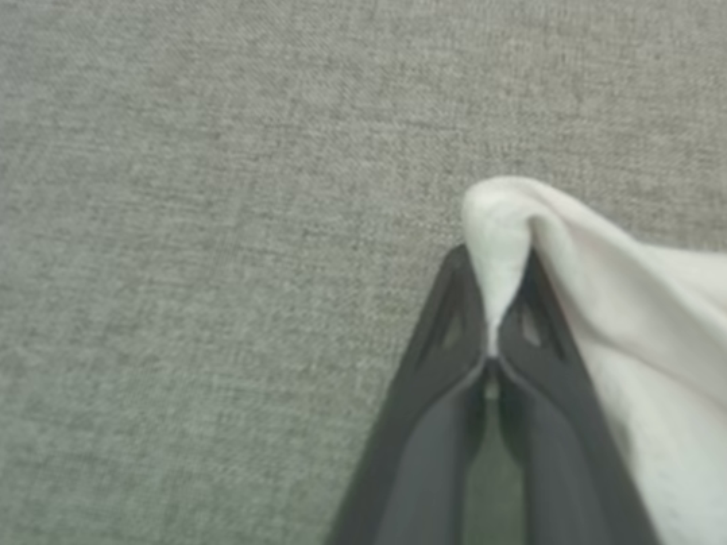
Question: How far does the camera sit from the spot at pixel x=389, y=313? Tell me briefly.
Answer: Looks like 10cm.

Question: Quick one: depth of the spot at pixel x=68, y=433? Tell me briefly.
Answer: 10cm or so.

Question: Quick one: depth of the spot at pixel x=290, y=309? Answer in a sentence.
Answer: I'd say 11cm.

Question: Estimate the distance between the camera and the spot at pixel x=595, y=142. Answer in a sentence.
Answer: The camera is 11cm from the spot at pixel x=595, y=142.

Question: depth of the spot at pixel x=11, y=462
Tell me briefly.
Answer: Maybe 10cm.

